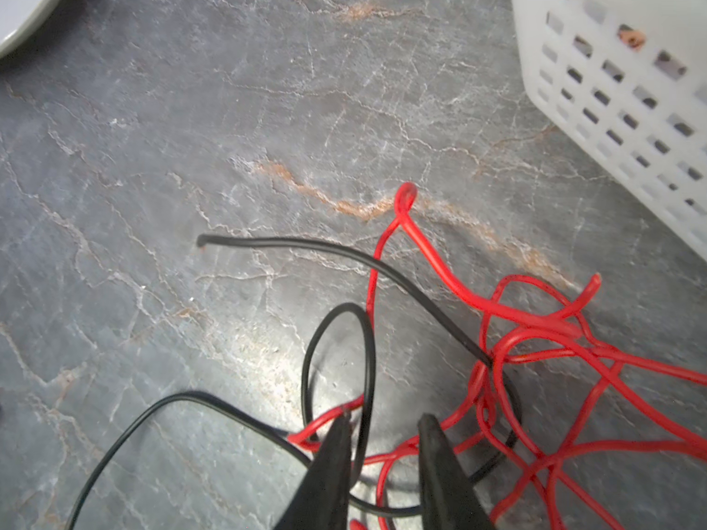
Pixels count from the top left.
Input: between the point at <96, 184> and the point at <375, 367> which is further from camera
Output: The point at <96, 184>
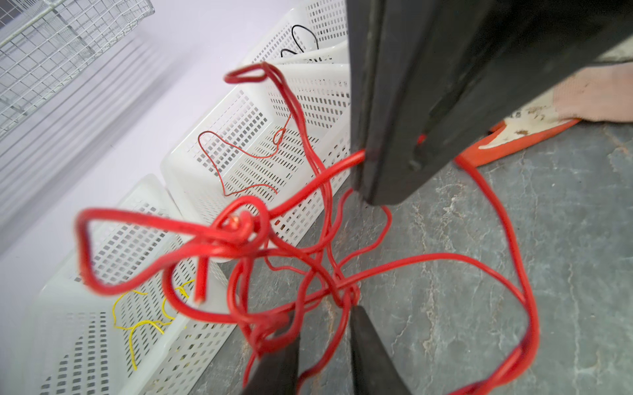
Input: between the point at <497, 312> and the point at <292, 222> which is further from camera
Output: The point at <292, 222>
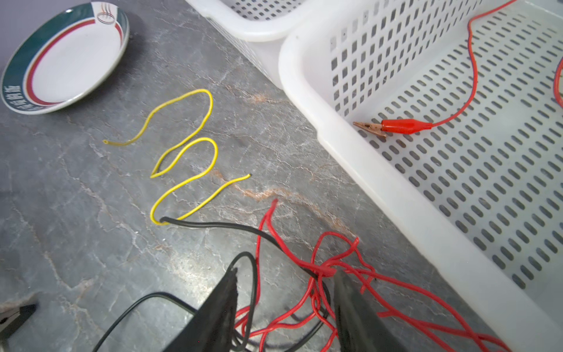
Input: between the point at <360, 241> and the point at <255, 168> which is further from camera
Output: The point at <255, 168>
